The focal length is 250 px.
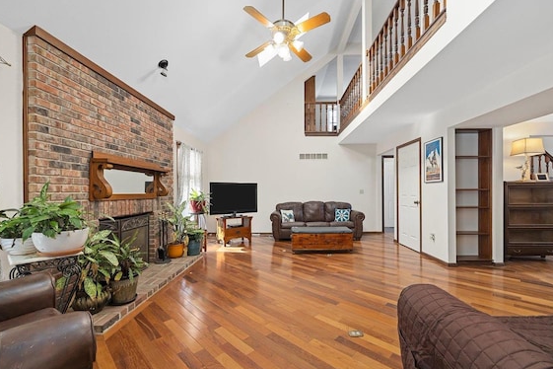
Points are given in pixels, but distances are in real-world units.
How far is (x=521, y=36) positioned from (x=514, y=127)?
3.48 meters

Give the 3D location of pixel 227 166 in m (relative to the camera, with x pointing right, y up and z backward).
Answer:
(-1.29, 0.47, -6.79)

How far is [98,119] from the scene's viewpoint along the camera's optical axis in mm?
2818

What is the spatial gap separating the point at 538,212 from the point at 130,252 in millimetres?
5878

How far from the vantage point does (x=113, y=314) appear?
2.16m

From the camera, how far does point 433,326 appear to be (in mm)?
965

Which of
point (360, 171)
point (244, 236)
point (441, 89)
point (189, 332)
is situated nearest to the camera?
point (189, 332)

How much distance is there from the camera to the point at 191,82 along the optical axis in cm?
401

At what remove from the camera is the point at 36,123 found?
7.05ft

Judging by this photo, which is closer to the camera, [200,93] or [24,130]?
[24,130]

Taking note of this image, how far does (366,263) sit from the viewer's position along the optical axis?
381 cm

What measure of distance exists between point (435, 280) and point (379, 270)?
2.25 feet

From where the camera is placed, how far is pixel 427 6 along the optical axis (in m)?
2.35

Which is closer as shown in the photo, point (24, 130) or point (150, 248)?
point (24, 130)

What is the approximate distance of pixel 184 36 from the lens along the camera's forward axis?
124 inches

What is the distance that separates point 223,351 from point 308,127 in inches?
230

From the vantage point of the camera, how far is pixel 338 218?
19.4ft

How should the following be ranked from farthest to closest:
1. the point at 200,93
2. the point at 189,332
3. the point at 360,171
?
1. the point at 360,171
2. the point at 200,93
3. the point at 189,332

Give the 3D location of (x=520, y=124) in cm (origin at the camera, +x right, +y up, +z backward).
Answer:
(437, 106, -436)

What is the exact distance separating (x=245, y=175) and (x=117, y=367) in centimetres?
534

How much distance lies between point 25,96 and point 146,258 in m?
2.37

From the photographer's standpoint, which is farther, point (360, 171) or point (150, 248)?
point (360, 171)

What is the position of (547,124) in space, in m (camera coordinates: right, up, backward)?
(4.85, 1.06, -4.35)
